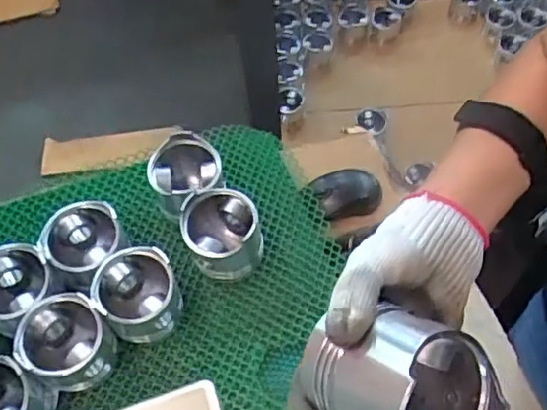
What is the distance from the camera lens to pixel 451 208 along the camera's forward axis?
38.3 cm

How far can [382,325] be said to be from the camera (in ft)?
1.04

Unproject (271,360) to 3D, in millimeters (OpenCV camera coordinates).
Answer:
(-2, 153, 607)

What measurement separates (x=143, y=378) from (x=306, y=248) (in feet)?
0.71

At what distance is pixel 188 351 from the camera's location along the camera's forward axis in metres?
0.62

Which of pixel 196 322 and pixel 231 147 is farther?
pixel 231 147

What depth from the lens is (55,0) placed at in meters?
2.14

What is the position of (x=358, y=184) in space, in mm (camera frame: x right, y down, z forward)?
(107, -26, 774)

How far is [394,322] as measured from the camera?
0.31 metres

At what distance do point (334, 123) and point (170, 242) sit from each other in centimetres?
95.3

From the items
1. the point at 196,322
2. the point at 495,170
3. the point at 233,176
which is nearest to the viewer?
the point at 495,170

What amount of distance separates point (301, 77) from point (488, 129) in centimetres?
111.5

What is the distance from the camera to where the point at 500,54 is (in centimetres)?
157.6

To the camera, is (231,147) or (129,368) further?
(231,147)

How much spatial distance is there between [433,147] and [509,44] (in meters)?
0.38

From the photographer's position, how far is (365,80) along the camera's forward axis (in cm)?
162.7

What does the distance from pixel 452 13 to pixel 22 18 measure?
142.3cm

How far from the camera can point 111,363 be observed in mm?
614

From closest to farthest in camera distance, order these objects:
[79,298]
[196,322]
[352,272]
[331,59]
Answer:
[352,272] → [79,298] → [196,322] → [331,59]

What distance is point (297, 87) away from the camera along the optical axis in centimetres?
147.5

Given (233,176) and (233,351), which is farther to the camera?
(233,176)

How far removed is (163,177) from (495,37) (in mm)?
1255

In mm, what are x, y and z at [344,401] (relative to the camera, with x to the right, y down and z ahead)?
(37, 102, 319)
